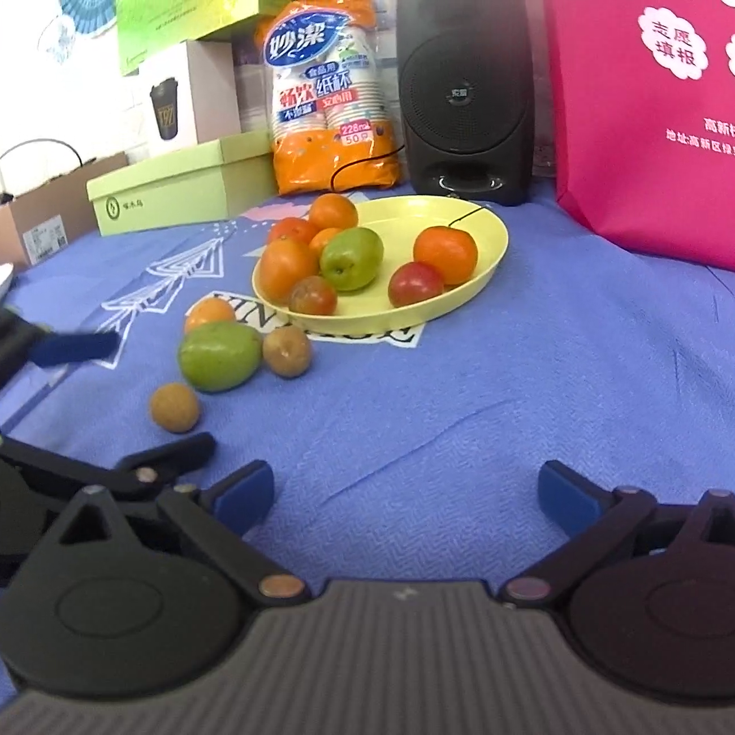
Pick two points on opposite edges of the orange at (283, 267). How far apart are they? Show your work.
Actual size ≈ 4.2 cm
Edges: (260, 289), (306, 246)
Size in pixels = √((306 − 260)² + (289 − 246)²) = 63 px
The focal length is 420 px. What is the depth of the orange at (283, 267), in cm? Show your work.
Distance = focal length × actual size ÷ size in pixels = 420 × 4.2 ÷ 63 = 28.0 cm
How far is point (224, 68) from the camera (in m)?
0.435
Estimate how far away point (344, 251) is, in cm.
26.2
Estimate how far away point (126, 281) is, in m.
0.339
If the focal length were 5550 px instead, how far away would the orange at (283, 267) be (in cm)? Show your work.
Distance = focal length × actual size ÷ size in pixels = 5550 × 4.2 ÷ 63 = 370.0 cm
